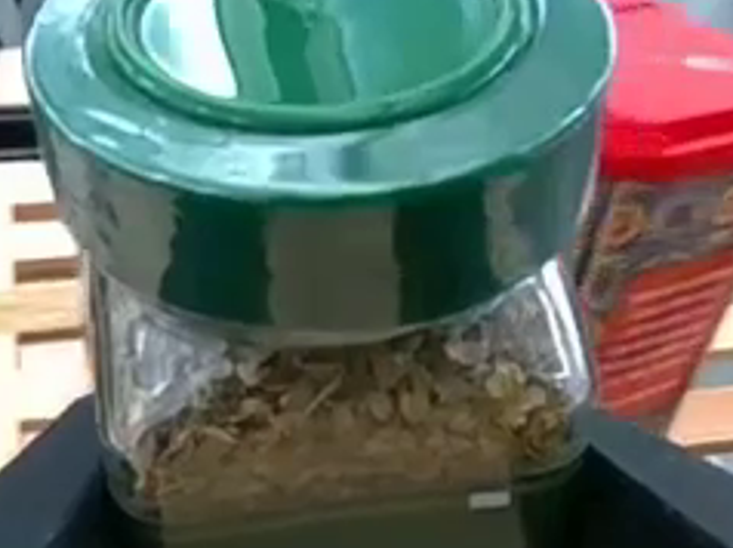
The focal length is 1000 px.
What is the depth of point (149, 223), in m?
0.065
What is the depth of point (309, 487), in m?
0.081
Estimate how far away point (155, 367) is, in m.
0.081
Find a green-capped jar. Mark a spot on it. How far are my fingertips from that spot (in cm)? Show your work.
Where the fingertips would meet: at (336, 451), depth ≈ 10.9 cm
Green-capped jar: at (321, 60), depth ≈ 7.1 cm
Forward = object depth - fingertip depth = 7.1 - 10.9 = -3.8 cm
Right of the fingertips ≈ -0.5 cm
Down from the fingertips ≈ -3.4 cm
Total distance = sqrt(forward^2 + right^2 + down^2) = sqrt((-3.8)^2 + (-0.5)^2 + (-3.4)^2) = 5.1 cm
